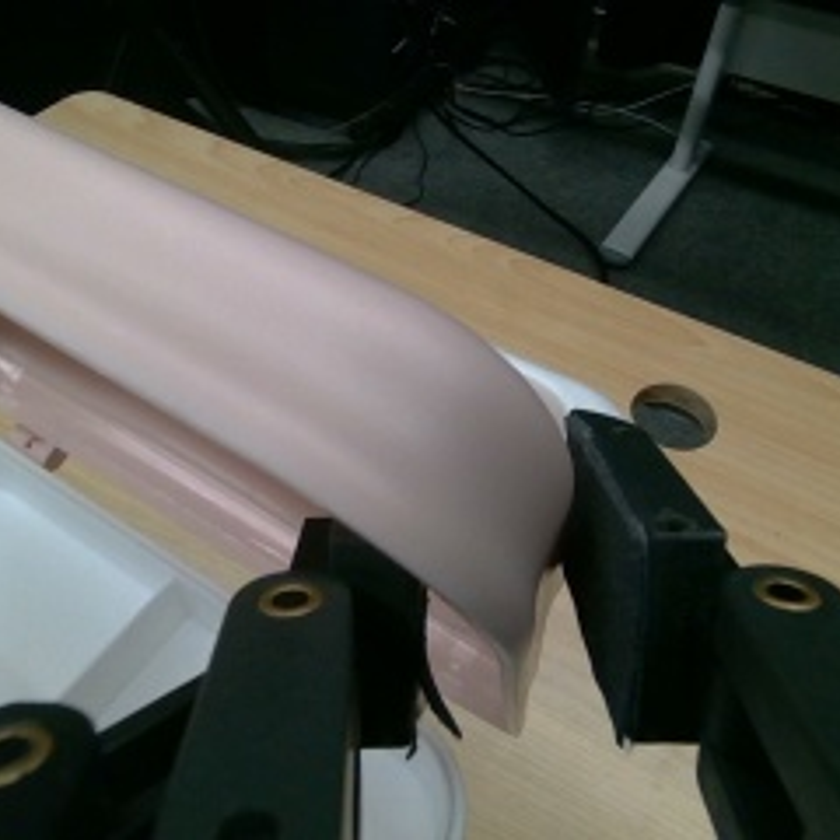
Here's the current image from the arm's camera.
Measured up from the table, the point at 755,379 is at 0 centimetres.
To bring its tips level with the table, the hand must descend 25 centimetres.
